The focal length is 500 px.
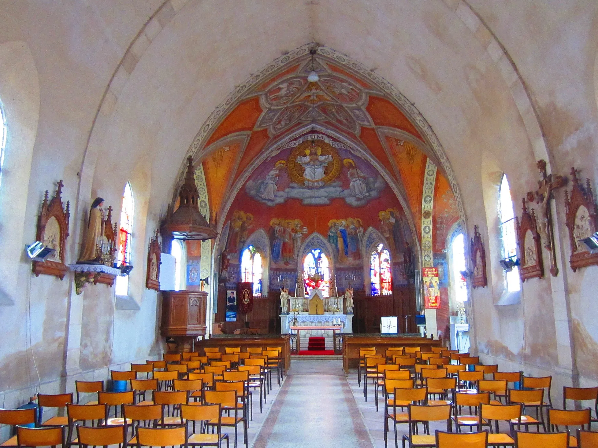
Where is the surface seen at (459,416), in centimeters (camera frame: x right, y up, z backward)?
(240, -288, -741)

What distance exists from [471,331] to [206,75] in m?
11.4

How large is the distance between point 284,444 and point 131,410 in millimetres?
2558

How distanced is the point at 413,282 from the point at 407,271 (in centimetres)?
79

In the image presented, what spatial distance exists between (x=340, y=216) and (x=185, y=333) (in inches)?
618

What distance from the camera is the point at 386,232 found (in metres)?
27.9

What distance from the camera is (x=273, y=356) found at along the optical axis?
13.5m

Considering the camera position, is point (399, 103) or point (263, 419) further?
point (399, 103)

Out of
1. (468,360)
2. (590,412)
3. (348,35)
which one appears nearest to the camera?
(590,412)

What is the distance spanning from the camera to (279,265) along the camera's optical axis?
97.6 feet

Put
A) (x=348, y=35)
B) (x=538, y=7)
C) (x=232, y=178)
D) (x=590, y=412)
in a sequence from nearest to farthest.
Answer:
(x=590, y=412), (x=538, y=7), (x=348, y=35), (x=232, y=178)

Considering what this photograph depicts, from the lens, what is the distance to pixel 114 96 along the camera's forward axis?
11.2 metres

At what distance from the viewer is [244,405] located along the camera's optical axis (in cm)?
722

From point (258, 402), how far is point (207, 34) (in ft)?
31.1

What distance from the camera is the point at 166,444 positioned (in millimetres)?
5045

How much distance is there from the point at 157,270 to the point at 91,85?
665cm

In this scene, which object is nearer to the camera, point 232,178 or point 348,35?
point 348,35

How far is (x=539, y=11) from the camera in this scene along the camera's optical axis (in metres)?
9.29

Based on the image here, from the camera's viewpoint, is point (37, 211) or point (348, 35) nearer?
point (37, 211)

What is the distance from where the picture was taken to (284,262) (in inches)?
1177

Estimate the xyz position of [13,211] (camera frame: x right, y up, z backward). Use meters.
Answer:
(-5.12, 0.22, -8.89)

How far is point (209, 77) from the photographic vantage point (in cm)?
1508

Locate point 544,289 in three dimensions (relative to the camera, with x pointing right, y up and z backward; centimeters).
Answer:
(540, -144, -1085)
